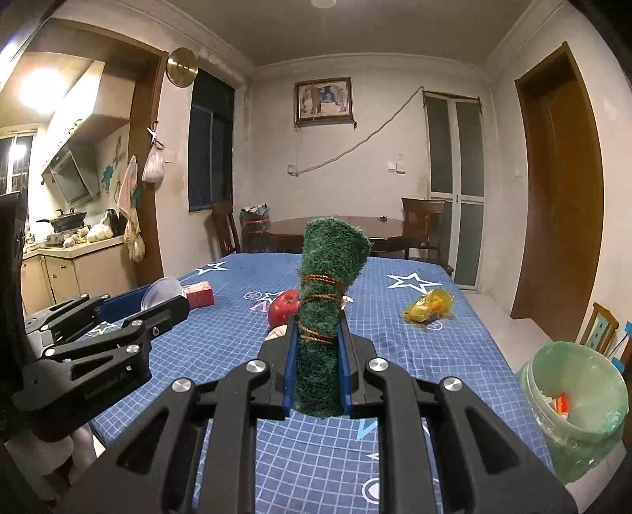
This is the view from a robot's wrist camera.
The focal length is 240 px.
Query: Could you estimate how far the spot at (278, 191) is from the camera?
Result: Close to 2.48 m.
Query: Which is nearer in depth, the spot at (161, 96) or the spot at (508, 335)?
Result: The spot at (161, 96), I think.
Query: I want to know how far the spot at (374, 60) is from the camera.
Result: Depth: 1.81 m.
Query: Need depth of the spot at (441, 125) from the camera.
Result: The camera is 1.90 m from the spot at (441, 125).
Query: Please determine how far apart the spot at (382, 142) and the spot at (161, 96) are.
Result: I get 1.97 m.
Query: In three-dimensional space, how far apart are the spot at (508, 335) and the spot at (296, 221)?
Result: That's roughly 1.94 m.
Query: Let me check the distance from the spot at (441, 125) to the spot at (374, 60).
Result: Roughly 0.97 m in a straight line.
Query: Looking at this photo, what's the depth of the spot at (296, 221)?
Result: Its depth is about 1.92 m.
